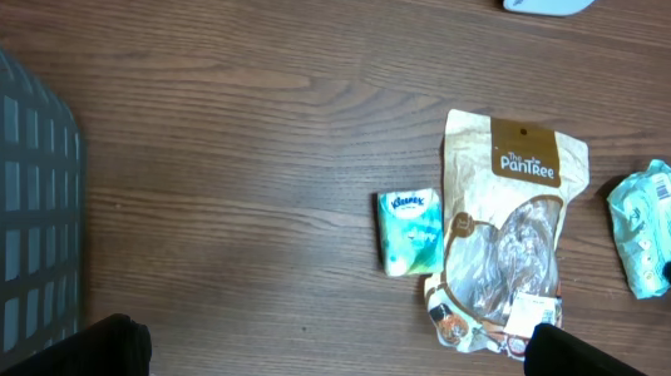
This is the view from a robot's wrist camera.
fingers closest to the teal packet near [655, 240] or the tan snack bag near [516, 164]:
the tan snack bag
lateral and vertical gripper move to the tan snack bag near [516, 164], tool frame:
17.2 cm to the right; 7.1 cm down
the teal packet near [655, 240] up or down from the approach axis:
down
